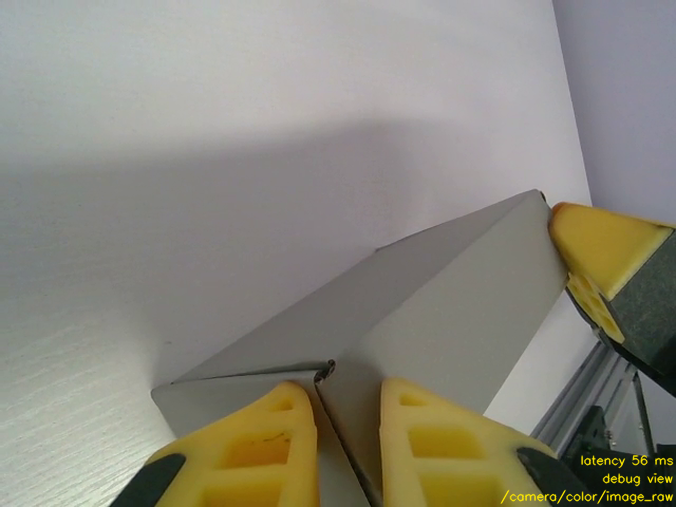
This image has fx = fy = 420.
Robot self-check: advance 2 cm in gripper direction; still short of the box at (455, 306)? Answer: Yes
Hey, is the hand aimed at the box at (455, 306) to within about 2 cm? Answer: No
